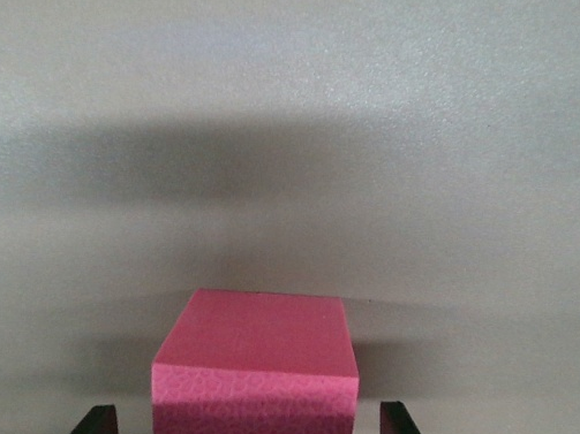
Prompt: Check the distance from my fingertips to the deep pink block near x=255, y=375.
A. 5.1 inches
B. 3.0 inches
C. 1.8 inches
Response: C

